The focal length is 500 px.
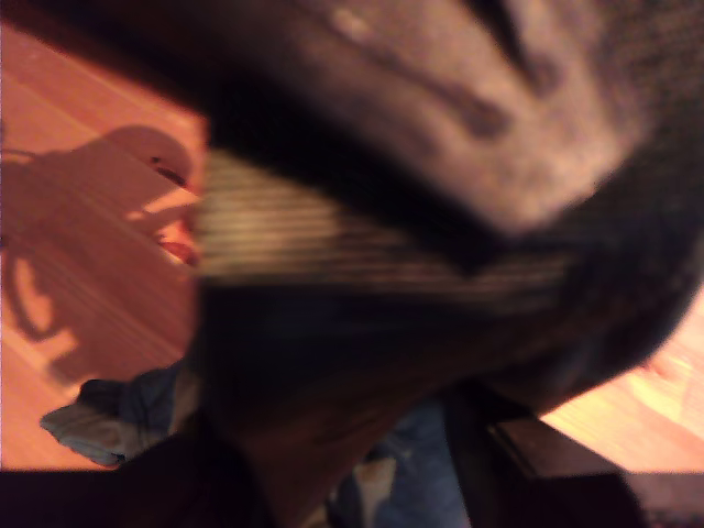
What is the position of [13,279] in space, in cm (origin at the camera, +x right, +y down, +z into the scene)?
(-21.2, 1.0, 31.0)

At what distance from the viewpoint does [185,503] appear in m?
0.07

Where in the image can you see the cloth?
[362, 330]

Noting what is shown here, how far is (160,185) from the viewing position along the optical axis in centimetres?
37.3

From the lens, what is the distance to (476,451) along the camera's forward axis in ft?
0.33

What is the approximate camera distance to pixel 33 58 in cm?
44.4

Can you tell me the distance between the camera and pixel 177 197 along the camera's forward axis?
0.37 metres

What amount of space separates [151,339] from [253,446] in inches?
8.93

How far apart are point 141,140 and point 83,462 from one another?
249mm

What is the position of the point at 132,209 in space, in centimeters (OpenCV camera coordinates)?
(-16.0, -3.9, 35.6)

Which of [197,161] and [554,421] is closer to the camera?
[554,421]

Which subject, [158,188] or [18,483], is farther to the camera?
[158,188]

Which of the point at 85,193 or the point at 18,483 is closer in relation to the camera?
the point at 18,483

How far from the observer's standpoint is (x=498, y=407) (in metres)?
0.10

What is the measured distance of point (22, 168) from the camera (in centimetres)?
36.5

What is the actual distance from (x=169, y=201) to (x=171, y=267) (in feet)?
0.20

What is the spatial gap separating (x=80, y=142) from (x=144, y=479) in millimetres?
396

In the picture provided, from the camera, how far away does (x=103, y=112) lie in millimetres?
413
